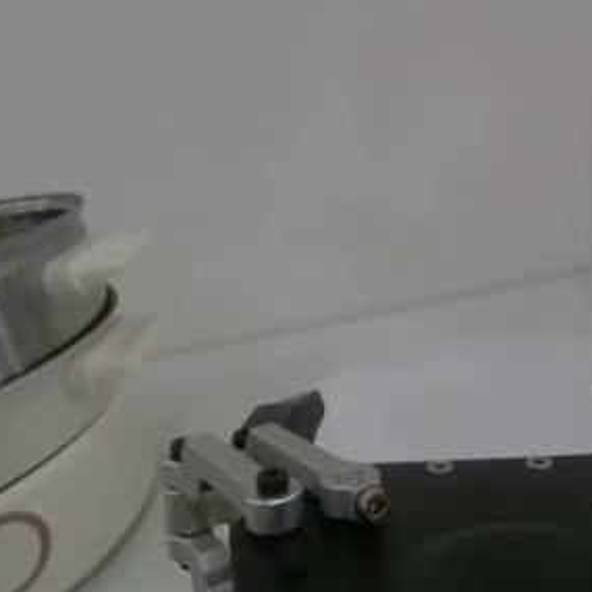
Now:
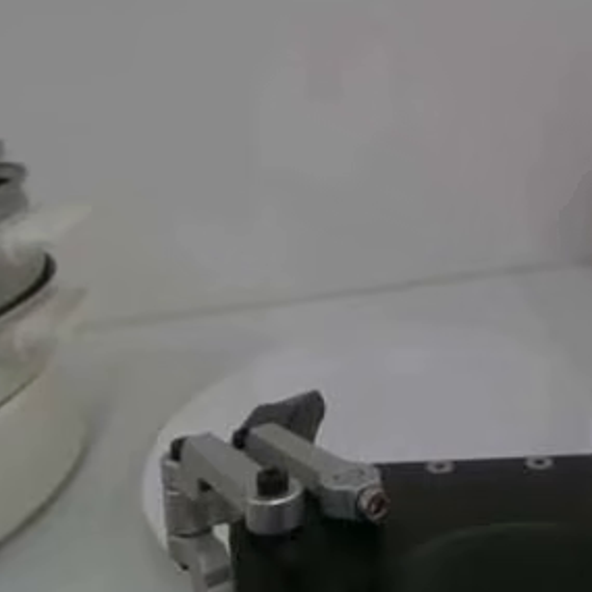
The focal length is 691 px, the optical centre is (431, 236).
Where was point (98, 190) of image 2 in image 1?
[149, 217]
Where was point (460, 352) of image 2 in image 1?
[528, 359]
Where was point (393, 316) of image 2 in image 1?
[454, 327]
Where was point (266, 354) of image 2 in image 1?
[329, 373]
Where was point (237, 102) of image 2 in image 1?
[282, 119]
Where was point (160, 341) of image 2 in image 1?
[220, 367]
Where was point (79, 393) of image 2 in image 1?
[144, 424]
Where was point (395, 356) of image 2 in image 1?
[462, 367]
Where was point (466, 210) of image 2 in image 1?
[519, 214]
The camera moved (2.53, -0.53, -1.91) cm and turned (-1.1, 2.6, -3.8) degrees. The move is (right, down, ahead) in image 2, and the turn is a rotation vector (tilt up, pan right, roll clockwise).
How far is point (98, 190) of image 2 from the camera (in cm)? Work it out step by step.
Match in image 1: (149, 217)
Lens distortion: small
Without the rotation = (149, 217) rotated by (1.1, -2.6, 3.8) degrees = (114, 183)
Parallax in x = 114 − 98 = 16 px
Pixels from centre = 114 − 431 = -317 px
Depth = (focal length × move right − pixels from centre × move ahead) / parallax = (691 × 2.53 − (-317) × (-1.91)) / 16 = (1748.23 − 605.47) / 16 = 1142.76 / 16 = 71.4 cm
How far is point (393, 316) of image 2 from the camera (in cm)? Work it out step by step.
Match in image 1: (454, 327)
Lens distortion: small
Without the rotation = (454, 327) rotated by (1.1, -2.6, 3.8) degrees = (417, 314)
Parallax in x = 417 − 393 = 24 px
Pixels from centre = 417 − 431 = -14 px
Depth = (focal length × move right − pixels from centre × move ahead) / parallax = (691 × 2.53 − (-14) × (-1.91)) / 24 = (1748.23 − 26.74) / 24 = 1721.49 / 24 = 71.7 cm
